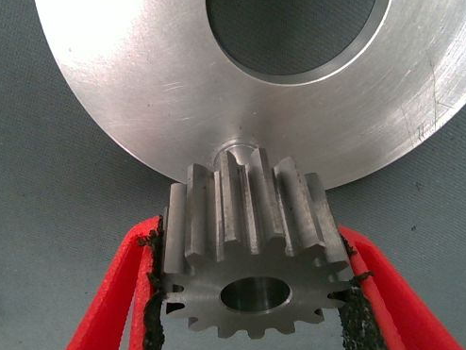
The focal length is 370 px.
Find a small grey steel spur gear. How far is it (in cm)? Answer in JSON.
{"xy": [257, 258], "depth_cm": 7.2}
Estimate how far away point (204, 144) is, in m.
0.12
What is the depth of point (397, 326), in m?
0.07
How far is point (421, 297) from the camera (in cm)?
17.8
